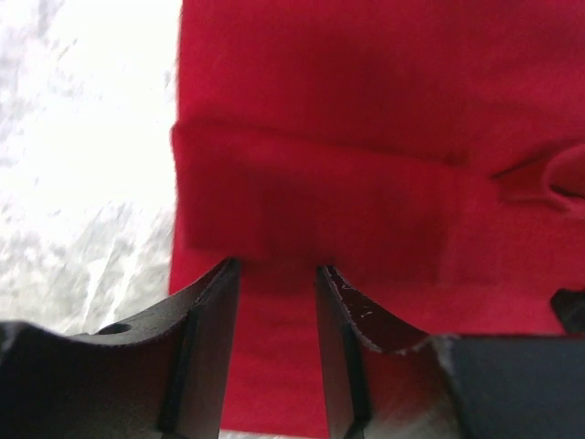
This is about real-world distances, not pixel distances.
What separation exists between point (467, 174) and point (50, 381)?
14.6 centimetres

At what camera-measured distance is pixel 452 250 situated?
0.503ft

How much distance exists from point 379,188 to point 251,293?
7.2 centimetres

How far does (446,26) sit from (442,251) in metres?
0.09

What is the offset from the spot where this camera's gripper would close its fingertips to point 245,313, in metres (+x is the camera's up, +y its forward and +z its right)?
(-0.025, 0.016, -0.015)

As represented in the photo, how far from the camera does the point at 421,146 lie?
0.448ft

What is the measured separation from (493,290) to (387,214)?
0.231 feet

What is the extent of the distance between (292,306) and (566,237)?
126mm

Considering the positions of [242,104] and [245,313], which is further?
[245,313]

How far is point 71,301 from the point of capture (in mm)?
169

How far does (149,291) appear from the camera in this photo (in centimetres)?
17.0

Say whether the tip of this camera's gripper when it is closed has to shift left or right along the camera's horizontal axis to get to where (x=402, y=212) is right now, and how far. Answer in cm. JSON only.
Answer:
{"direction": "right", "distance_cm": 5.1}

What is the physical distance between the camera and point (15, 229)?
150 mm

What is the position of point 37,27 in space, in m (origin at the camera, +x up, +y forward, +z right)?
(0.065, 0.118, -0.085)

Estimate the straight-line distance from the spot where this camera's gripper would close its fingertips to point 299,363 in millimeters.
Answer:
64

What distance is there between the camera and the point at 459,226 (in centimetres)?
14.9

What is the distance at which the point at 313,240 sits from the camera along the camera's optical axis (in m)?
0.15

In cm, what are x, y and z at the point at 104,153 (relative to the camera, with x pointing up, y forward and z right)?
(2.7, 13.9, -7.3)

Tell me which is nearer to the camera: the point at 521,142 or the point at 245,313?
the point at 521,142

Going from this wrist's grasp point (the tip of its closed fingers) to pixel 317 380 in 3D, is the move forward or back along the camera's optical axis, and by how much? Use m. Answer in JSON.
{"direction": "forward", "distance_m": 0.037}

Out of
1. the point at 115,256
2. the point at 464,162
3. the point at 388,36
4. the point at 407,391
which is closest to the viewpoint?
the point at 407,391

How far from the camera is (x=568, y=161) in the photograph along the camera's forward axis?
0.448ft

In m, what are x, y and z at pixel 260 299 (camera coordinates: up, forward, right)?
(-0.035, 0.163, -0.014)

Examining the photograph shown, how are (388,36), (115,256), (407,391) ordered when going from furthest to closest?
(115,256)
(388,36)
(407,391)

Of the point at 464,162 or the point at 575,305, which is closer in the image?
the point at 464,162

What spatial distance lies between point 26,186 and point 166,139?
61mm

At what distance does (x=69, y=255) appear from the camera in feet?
0.52
